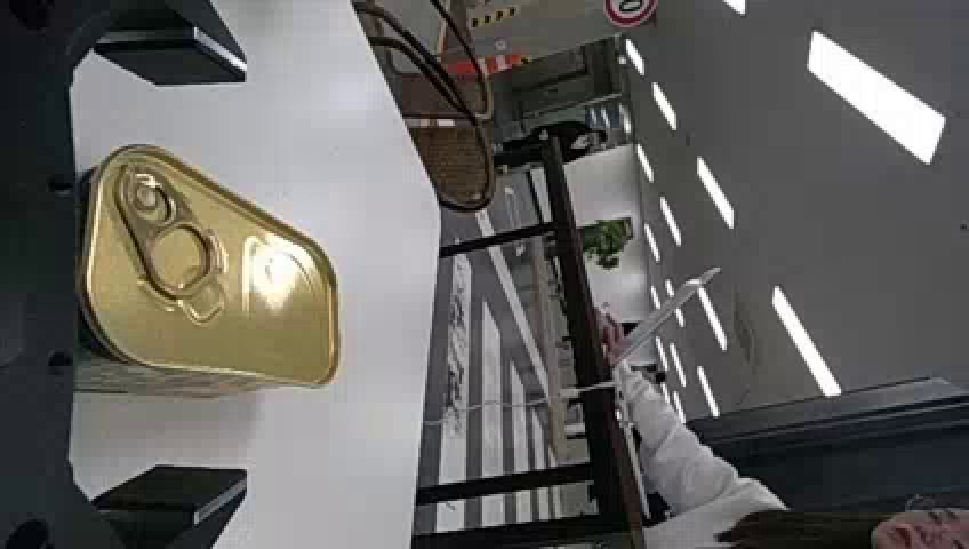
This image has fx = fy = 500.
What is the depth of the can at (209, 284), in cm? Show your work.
Physical span ~ 5.5 cm
Endpoints: (205, 374), (214, 182)
Apparent span = sqrt((214 - 205)**2 + (374 - 182)**2) = 192 px
Depth = focal length * physical span / apparent span = 500 * 5.5 / 192 = 14.3 cm
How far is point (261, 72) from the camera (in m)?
0.270
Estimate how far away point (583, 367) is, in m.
0.908
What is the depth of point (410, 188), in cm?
48.7
